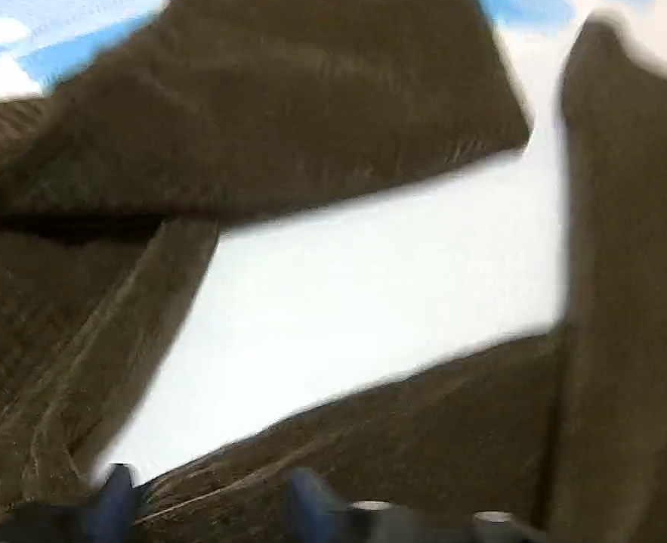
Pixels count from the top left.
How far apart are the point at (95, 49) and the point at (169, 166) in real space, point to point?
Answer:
0.149 metres
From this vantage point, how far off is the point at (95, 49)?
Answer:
0.299 metres
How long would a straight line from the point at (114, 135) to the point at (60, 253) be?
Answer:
0.051 metres
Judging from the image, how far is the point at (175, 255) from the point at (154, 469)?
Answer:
0.082 metres
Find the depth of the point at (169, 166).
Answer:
0.213 metres
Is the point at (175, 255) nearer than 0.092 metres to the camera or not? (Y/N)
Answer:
N
